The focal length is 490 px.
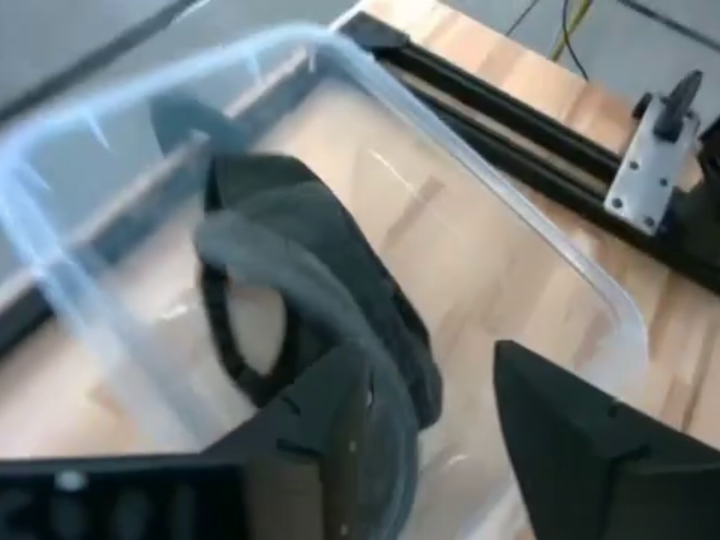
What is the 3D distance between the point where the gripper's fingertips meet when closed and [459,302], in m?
0.302

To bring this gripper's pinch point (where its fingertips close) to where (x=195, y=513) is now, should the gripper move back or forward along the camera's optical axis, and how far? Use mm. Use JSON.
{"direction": "back", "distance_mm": 72}

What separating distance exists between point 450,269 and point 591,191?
149 millimetres

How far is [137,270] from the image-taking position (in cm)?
38.3

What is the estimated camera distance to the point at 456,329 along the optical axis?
1.285 ft

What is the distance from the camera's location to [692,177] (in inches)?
16.64

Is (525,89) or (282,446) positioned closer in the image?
(282,446)

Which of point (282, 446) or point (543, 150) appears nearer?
point (282, 446)

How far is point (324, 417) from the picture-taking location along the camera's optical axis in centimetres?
6.8

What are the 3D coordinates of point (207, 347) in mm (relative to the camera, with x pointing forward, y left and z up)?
(359, 109, -56)

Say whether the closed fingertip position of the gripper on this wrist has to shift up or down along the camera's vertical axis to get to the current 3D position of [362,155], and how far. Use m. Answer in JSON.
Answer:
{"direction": "up", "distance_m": 0.129}

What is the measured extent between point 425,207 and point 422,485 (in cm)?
23.5

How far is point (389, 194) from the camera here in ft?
1.453

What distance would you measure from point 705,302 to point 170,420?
0.445m

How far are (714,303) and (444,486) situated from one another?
0.291 m

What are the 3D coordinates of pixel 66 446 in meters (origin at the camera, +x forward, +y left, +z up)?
(0.319, 0.186, -0.112)

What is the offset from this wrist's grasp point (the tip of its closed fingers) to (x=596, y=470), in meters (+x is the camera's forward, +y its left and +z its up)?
(-0.045, -0.014, -0.007)

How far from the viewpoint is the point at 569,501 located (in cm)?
7.1

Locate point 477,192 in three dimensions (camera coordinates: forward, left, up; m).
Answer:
(0.460, -0.114, 0.074)

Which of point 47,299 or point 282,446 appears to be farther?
point 47,299

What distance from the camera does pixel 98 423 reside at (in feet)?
1.083

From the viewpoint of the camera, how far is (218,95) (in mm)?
448

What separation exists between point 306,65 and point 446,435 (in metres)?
0.368

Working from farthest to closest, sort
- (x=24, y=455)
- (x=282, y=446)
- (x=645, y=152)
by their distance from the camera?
(x=645, y=152) → (x=24, y=455) → (x=282, y=446)

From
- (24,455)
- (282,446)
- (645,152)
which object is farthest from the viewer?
(645,152)

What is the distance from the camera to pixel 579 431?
0.219 feet

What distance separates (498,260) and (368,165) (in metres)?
0.149
